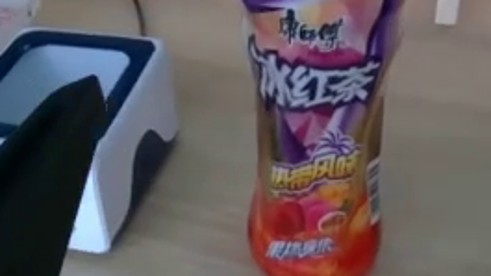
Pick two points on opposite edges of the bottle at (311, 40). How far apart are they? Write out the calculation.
Actual size ≈ 5.5 cm
Endpoints: (243, 40), (399, 40)
Size in the image = 399 - 243 = 156 px
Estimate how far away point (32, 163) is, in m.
0.093
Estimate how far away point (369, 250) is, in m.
0.275
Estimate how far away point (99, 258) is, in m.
0.301
